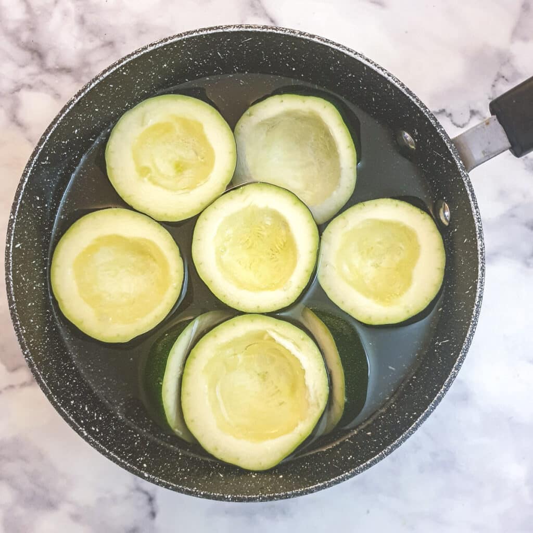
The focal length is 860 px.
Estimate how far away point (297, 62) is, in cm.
45.2
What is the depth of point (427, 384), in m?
0.454
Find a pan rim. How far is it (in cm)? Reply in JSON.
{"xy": [102, 446], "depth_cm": 42.8}
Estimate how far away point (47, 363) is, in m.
0.445
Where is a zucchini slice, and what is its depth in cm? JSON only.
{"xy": [253, 390], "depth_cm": 45.2}
